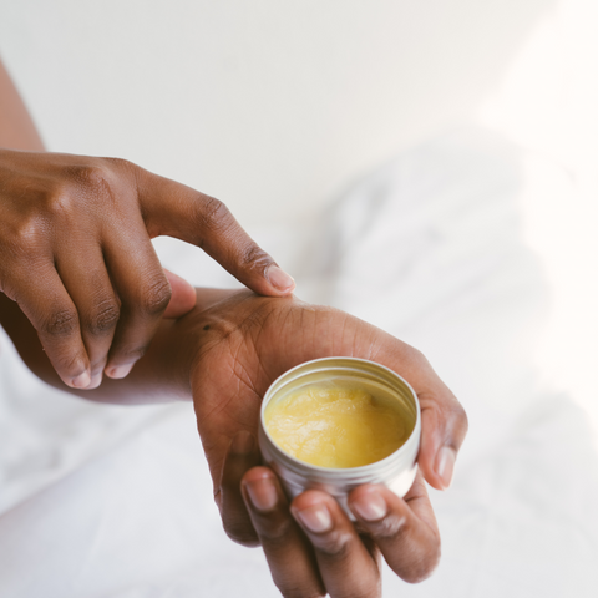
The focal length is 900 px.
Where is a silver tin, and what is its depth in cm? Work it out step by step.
Position in the image: (351, 476)
Opposite edges: (259, 436), (420, 425)
Apparent span = √((420 − 259)² + (436 − 425)²) = 161 px
Physical span ≈ 6.6 cm
Depth = focal length × physical span / apparent span = 900 × 6.6 / 161 = 36.9 cm
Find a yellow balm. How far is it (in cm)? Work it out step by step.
Position in the image: (336, 426)
Opposite edges: (264, 420), (410, 431)
Apparent span = √((410 − 264)² + (431 − 420)²) = 146 px
Physical span ≈ 6.4 cm
Depth = focal length × physical span / apparent span = 900 × 6.4 / 146 = 39.5 cm
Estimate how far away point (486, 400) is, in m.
0.58
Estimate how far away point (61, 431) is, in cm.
58.7
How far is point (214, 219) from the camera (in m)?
0.47
